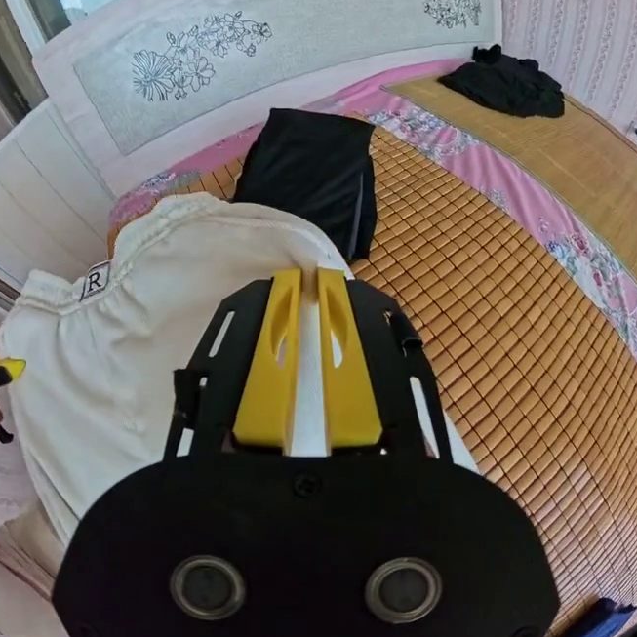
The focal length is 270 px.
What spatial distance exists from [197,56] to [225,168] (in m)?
0.313

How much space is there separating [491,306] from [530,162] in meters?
0.425

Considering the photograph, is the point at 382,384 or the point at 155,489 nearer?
the point at 155,489

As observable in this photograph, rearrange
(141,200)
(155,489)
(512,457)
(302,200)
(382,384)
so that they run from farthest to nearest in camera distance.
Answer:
1. (141,200)
2. (302,200)
3. (512,457)
4. (382,384)
5. (155,489)

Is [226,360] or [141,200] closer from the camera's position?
[226,360]

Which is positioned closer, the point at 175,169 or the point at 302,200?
the point at 302,200

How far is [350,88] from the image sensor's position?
0.641 m

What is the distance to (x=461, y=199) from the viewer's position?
44.4cm

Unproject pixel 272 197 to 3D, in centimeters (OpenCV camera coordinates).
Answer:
(-7.5, -19.4, 40.7)

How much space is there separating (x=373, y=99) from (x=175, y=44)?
575 mm

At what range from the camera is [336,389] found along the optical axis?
0.240 ft

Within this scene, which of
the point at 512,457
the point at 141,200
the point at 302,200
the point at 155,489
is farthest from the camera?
the point at 141,200

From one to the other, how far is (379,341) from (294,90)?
83.9 centimetres

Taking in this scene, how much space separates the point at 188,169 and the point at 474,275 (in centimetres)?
71.5

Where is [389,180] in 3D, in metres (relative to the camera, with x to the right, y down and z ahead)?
(0.147, -0.271, 0.487)

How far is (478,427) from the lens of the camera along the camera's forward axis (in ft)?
1.026

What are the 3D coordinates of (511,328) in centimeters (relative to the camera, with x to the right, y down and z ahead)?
(28.4, 2.5, 34.7)

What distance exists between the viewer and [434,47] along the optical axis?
59.8 centimetres

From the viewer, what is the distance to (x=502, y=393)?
31.7 cm

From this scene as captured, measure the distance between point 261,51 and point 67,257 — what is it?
101.7cm

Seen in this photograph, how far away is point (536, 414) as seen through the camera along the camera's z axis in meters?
0.296

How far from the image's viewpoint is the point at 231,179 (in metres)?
0.550

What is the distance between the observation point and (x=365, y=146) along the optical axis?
0.392 m
